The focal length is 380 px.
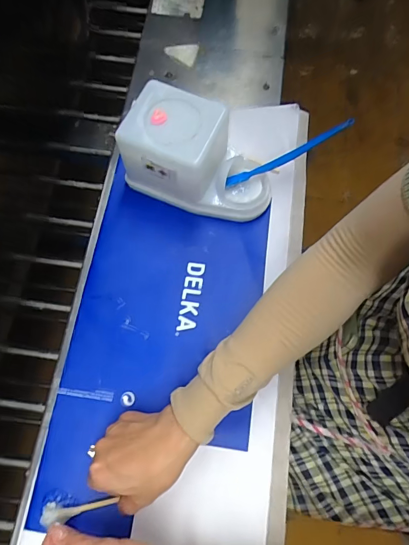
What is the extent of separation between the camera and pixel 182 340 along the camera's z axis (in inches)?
17.81

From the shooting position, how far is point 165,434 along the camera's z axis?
34.3 cm

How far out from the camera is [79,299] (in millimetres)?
482

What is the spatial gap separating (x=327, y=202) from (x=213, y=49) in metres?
1.03

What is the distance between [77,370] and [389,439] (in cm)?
34.0

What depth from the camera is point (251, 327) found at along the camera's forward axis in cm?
35.2

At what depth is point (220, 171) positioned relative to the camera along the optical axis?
19.54 inches

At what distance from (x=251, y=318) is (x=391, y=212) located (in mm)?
152

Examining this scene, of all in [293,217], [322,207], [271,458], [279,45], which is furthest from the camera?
[322,207]

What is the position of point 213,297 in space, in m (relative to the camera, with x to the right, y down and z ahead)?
(0.011, 0.031, 0.474)

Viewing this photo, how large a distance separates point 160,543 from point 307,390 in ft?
0.74

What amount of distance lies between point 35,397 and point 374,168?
149.1cm

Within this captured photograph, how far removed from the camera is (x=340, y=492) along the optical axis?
1.417 feet

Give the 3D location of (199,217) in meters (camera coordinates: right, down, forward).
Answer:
(-0.006, -0.075, 0.521)

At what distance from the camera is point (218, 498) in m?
0.40

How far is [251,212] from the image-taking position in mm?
502

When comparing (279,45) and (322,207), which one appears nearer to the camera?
(279,45)

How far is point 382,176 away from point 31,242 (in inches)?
54.45

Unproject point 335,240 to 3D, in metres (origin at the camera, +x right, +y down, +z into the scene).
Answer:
(0.119, -0.029, 0.347)

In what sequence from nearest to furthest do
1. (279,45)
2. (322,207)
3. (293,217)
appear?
(293,217)
(279,45)
(322,207)

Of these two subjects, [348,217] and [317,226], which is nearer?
[348,217]

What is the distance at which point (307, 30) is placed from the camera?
1748 mm
